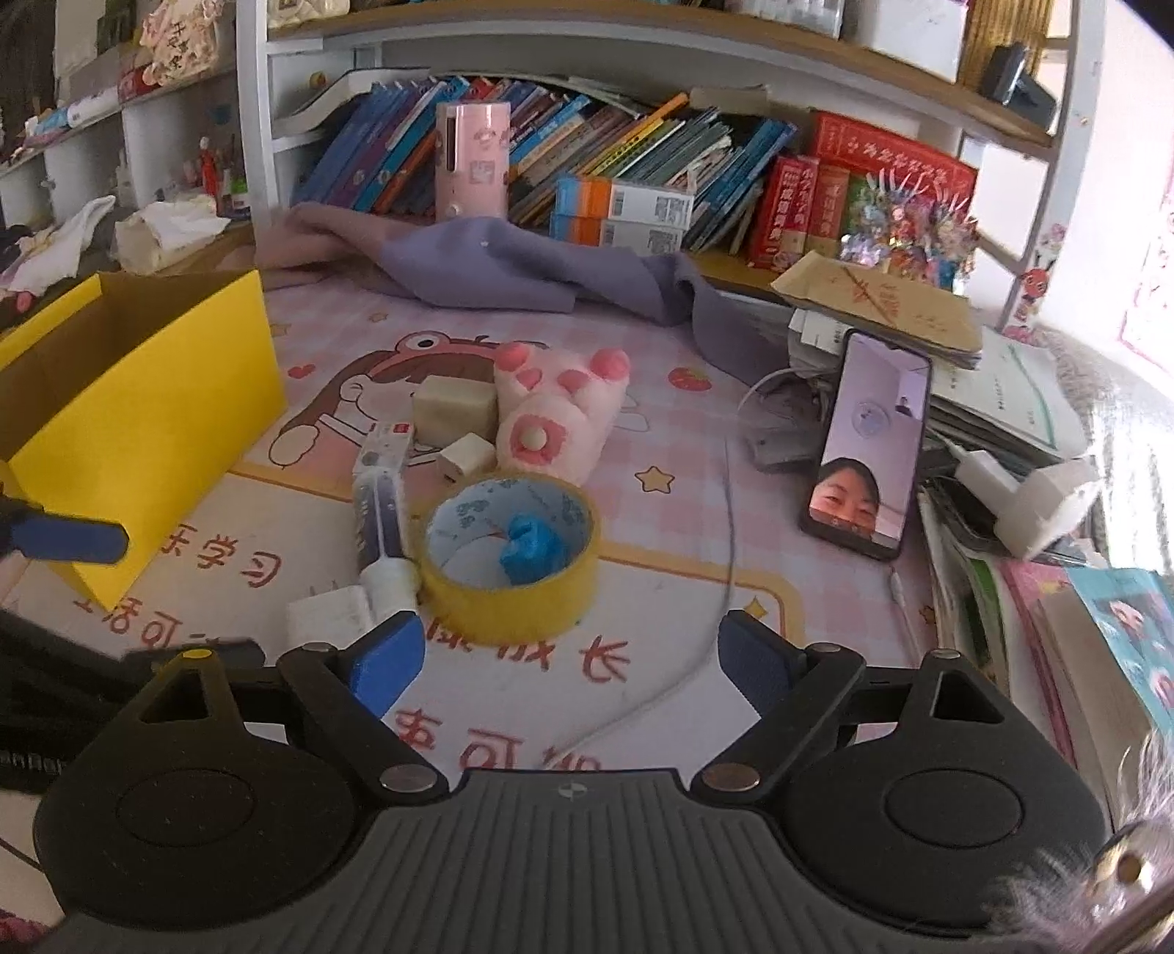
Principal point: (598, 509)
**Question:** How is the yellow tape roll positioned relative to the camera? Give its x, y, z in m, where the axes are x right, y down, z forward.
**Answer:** (-0.027, 0.032, 0.256)

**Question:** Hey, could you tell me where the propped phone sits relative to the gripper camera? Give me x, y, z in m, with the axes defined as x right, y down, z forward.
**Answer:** (0.202, -0.027, 0.327)

